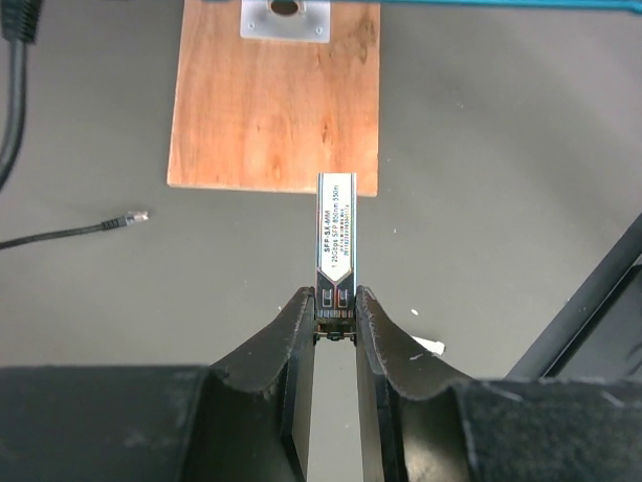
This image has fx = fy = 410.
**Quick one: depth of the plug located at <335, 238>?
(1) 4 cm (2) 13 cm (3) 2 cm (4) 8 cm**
(2) 13 cm

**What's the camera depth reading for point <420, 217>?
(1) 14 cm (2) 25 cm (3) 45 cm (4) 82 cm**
(3) 45 cm

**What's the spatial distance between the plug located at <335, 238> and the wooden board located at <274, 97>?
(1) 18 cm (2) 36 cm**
(2) 36 cm

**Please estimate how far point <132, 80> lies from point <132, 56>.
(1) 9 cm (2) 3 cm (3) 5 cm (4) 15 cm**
(2) 3 cm

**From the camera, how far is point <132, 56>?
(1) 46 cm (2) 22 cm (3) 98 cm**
(1) 46 cm

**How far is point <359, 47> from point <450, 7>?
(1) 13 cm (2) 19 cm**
(1) 13 cm

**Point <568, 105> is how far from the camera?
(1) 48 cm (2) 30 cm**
(1) 48 cm

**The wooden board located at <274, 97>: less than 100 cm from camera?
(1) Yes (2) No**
(1) Yes

